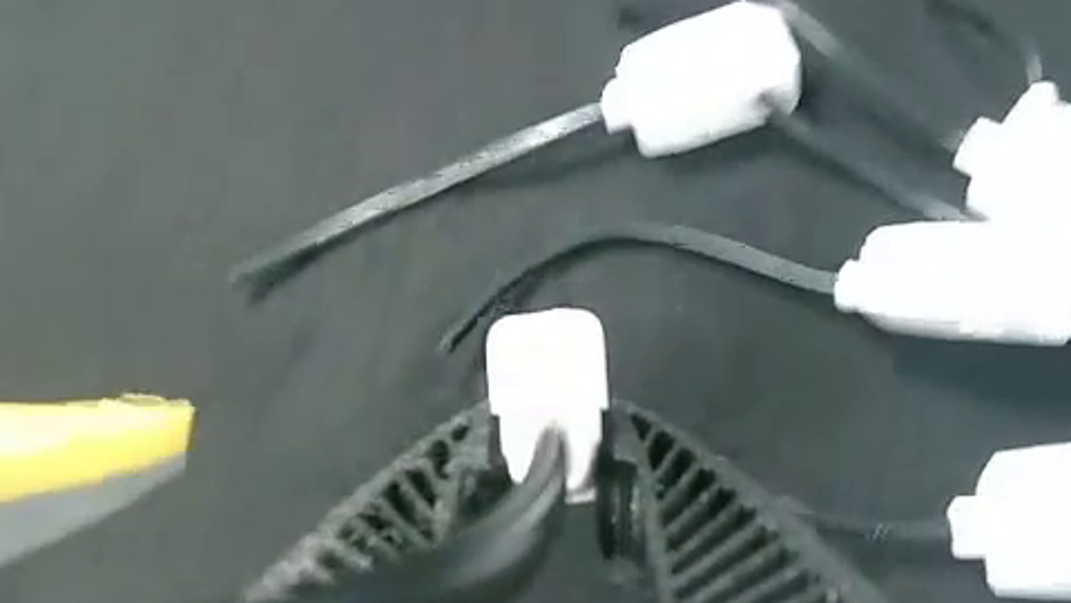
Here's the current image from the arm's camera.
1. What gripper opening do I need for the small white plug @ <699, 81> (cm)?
3.8
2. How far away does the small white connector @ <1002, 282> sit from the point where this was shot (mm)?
249
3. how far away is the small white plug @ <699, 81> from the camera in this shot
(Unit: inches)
11.7
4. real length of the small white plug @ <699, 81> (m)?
0.061
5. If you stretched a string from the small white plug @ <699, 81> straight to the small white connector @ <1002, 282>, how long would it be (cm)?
10.4
